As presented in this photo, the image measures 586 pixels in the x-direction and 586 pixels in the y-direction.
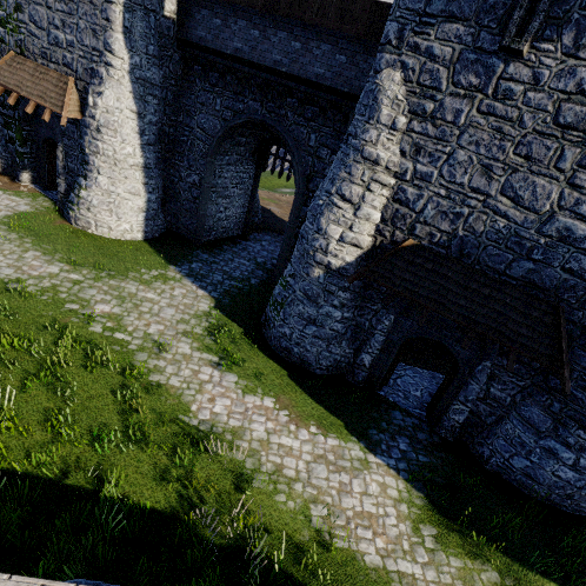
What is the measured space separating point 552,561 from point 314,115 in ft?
51.2

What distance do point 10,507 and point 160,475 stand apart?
8.66 feet

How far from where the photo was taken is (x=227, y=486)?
820 centimetres

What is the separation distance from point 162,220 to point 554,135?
16.6 m

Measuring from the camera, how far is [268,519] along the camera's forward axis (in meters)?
7.89

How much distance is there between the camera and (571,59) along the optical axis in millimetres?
8388

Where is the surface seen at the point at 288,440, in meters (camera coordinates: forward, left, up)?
(10.00, 0.11, -4.03)

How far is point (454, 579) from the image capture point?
773 centimetres

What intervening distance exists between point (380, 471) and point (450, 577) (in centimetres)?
271

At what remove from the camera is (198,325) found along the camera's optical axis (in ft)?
44.5

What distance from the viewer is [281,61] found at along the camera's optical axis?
1462 cm

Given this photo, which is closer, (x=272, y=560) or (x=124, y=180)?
(x=272, y=560)

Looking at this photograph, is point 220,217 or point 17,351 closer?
point 17,351

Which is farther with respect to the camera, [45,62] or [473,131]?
[45,62]

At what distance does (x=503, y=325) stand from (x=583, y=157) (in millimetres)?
4236

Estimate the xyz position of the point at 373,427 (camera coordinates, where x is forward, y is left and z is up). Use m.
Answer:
(11.30, -2.49, -4.17)

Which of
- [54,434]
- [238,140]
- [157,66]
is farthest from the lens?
[238,140]

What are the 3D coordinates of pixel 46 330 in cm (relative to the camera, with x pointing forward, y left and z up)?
(1127, 727, -113)

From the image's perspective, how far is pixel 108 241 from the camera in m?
17.3

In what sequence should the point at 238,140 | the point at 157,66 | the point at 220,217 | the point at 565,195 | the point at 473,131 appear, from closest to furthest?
the point at 565,195, the point at 473,131, the point at 157,66, the point at 238,140, the point at 220,217

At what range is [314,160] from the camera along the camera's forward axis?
15.5 meters

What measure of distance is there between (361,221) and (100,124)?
38.5ft

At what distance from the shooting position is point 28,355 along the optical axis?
10.2m
